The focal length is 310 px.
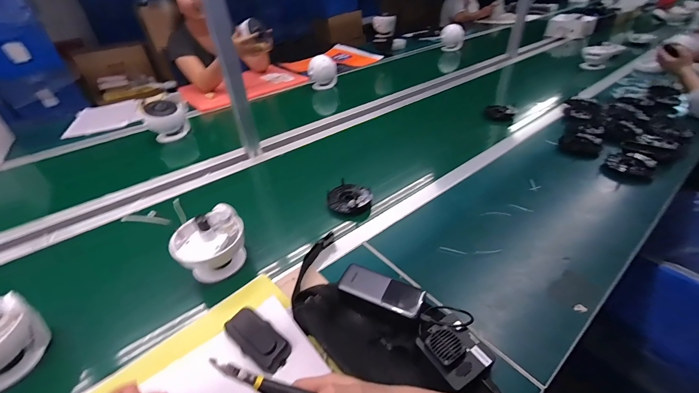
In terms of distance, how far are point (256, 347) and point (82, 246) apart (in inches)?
16.48

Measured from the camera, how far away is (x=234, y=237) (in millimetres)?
559

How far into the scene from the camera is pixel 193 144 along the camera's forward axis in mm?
1114

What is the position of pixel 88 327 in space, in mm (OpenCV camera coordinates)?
(-475, 239, 561)

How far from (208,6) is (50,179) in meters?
1.131

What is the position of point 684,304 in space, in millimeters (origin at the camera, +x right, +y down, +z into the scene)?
(812, 263, 749)

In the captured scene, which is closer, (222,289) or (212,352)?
(212,352)

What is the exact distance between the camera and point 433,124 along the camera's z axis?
6.458ft

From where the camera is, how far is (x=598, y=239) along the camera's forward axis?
1.995 ft

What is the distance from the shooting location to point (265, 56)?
153.2 centimetres

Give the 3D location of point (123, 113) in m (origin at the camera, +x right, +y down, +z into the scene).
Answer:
(-0.896, -0.330, 1.223)

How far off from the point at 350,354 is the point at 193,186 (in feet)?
2.002

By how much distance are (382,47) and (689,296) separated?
1.648 meters

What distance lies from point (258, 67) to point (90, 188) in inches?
37.44

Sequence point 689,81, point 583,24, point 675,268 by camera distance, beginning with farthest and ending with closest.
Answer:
1. point 583,24
2. point 689,81
3. point 675,268

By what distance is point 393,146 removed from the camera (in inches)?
82.52

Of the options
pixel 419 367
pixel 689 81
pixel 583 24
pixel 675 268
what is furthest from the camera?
pixel 583 24

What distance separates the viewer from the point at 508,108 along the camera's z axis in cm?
106.4

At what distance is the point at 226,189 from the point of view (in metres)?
0.958

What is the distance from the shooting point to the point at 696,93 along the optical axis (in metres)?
1.074

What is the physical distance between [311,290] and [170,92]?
1.142 m

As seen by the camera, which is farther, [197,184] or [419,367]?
[197,184]

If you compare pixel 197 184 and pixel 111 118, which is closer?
pixel 197 184
